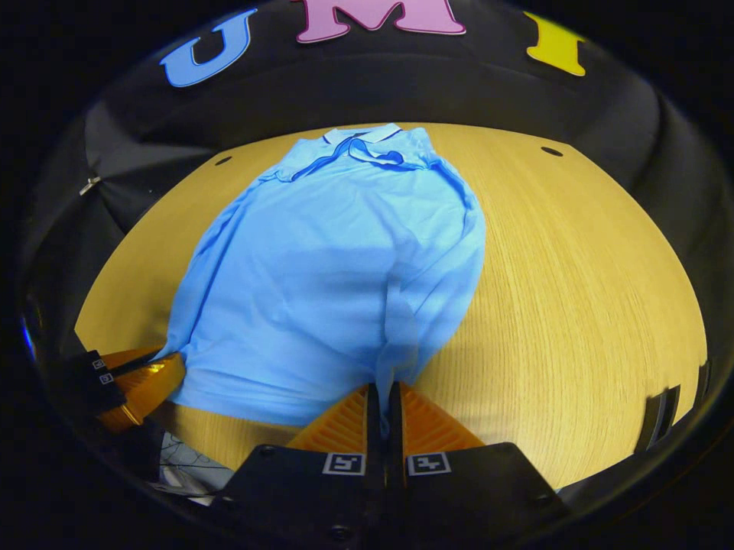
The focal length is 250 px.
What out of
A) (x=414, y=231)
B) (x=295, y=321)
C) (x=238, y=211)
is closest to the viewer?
(x=295, y=321)

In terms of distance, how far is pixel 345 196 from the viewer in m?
0.289

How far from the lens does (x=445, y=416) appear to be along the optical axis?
94 millimetres

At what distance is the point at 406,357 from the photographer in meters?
0.153

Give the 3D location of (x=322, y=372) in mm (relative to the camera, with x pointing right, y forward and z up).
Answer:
(-32, 157, -77)

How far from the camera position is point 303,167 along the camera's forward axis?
355mm

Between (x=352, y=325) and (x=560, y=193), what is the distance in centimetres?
35.5

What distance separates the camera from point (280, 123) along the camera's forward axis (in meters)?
0.552

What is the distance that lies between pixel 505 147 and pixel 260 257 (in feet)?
1.648

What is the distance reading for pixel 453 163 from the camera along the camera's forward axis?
0.335m

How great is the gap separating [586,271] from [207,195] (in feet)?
2.024

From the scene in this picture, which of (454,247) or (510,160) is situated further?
(510,160)

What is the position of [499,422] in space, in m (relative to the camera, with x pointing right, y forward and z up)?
(0.083, 0.113, -0.106)

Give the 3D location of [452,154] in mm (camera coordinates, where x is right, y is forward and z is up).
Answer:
(144, 360, 239)

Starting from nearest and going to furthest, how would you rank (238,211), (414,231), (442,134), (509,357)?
(509,357), (414,231), (238,211), (442,134)

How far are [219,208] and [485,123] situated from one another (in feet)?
2.154

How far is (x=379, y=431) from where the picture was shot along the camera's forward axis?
8.6cm

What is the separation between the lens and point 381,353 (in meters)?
0.158

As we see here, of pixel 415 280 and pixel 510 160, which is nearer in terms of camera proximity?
pixel 415 280

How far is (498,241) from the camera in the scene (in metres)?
0.213

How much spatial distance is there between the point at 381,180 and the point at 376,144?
0.177 meters

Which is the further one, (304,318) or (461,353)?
(304,318)

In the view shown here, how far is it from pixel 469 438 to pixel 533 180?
0.386 m
